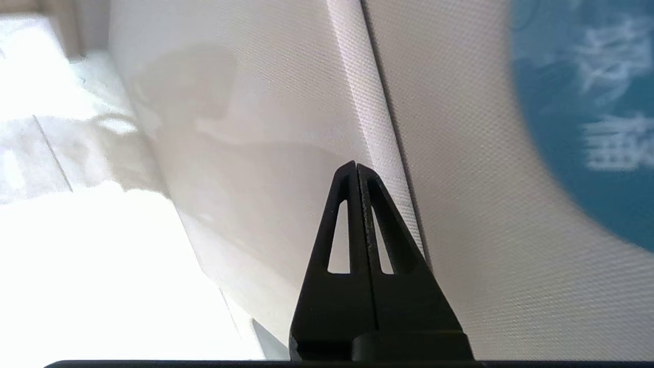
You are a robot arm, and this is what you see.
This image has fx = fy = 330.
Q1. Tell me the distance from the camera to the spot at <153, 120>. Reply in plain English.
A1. 48.8 cm.

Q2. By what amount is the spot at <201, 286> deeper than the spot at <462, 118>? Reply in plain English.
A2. By about 51.3 cm.

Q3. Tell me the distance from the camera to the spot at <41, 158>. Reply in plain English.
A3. Estimated at 51.9 cm.

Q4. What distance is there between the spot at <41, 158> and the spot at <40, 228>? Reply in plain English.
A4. Around 11.0 cm.

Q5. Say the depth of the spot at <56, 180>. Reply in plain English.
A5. About 52.9 cm from the camera.

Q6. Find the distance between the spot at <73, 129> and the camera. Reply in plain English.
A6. It's about 54.1 cm away.

